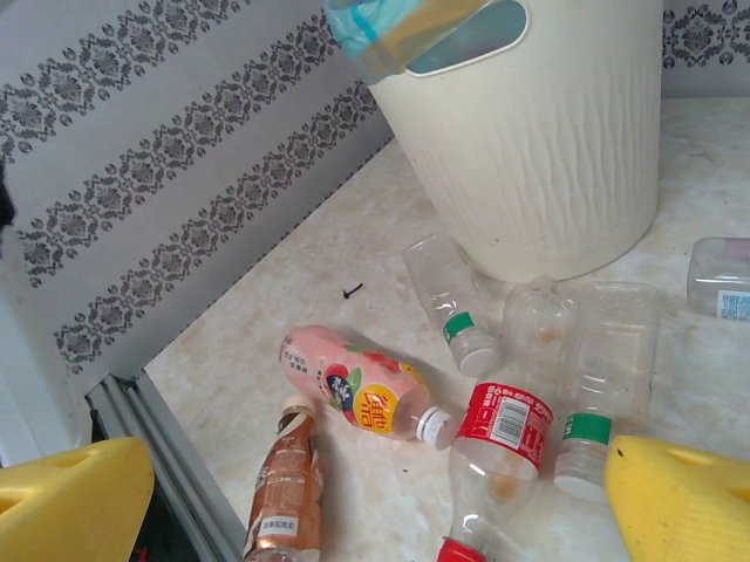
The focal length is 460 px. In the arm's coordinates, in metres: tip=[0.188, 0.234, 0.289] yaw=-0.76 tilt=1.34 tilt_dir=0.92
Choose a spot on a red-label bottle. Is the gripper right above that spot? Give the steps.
Red-label bottle: pixel (503, 432)
Going straight down, the gripper lands: below the image
Offset right in the image ≈ -0.002 m
Offset up in the image ≈ 0.127 m
Image right, in the arm's axes = (cos(yaw), sin(yaw)) = (cos(-0.76), sin(-0.76)) = (0.725, -0.689)
Image up, in the arm's axes = (-sin(yaw), cos(yaw)) = (0.689, 0.725)
Move = offset right × image right + offset up × image up = -0.002 × (0.725, -0.689) + 0.127 × (0.689, 0.725) = (0.086, 0.093) m
New position = tip + move = (0.188, 0.234) + (0.086, 0.093) = (0.274, 0.327) m
Distance to move = √(0.086² + 0.093²) = 0.127 m
Lined up (within 0.02 m)? 0.127 ≥ 0.02, so no
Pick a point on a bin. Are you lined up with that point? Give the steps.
Bin: pixel (551, 153)
Going straight down, the gripper lands: below the image
Offset right in the image ≈ 0.097 m
Offset up in the image ≈ 0.285 m
Image right, in the arm's axes = (cos(yaw), sin(yaw)) = (cos(-0.76), sin(-0.76)) = (0.725, -0.689)
Image up, in the arm's axes = (-sin(yaw), cos(yaw)) = (0.689, 0.725)
Move = offset right × image right + offset up × image up = 0.097 × (0.725, -0.689) + 0.285 × (0.689, 0.725) = (0.267, 0.140) m
New position = tip + move = (0.188, 0.234) + (0.267, 0.140) = (0.455, 0.374) m
Distance to move = √(0.267² + 0.140²) = 0.301 m
Lined up (within 0.02 m)? 0.301 ≥ 0.02, so no
